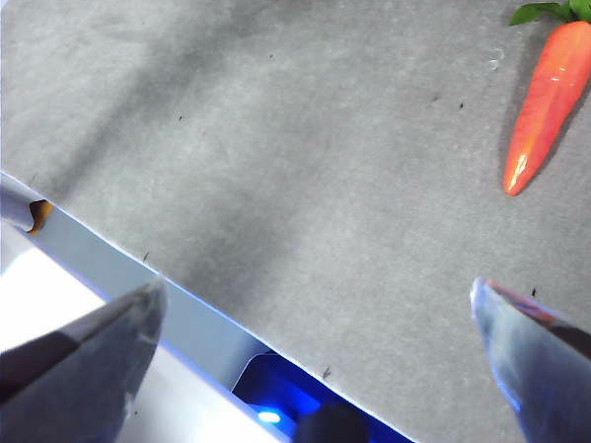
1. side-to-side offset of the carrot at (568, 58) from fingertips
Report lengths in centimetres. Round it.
Right: 18 cm
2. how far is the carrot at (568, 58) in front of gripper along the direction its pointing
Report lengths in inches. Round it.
9 in
